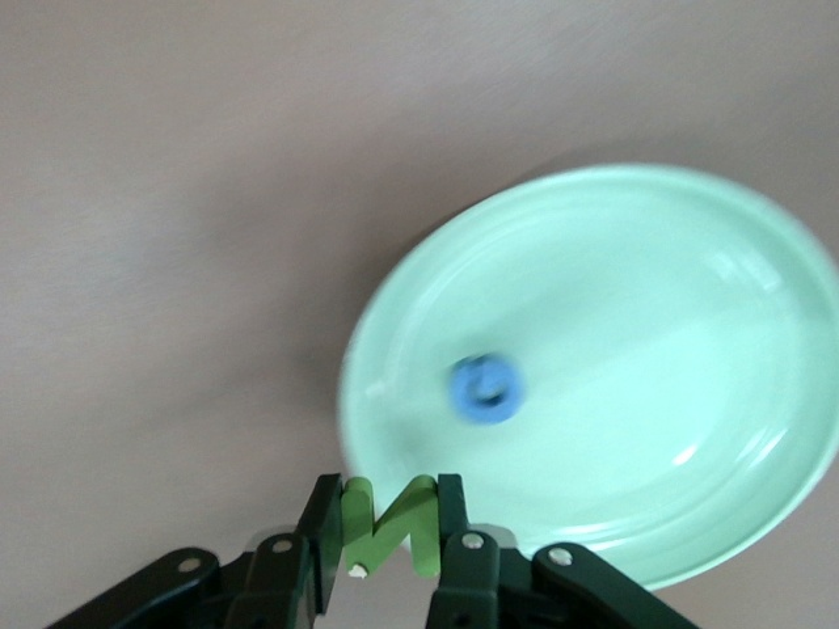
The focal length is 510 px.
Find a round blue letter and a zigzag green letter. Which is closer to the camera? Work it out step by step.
Round blue letter: at (485, 389), depth ≈ 21.7 cm
Zigzag green letter: at (391, 527), depth ≈ 14.9 cm
Depths: 14.9 < 21.7
Closer to the camera: zigzag green letter
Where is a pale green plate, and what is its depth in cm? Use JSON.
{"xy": [654, 431], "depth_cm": 22.8}
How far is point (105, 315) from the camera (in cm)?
22.2
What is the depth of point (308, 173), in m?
0.195
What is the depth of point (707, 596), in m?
0.268
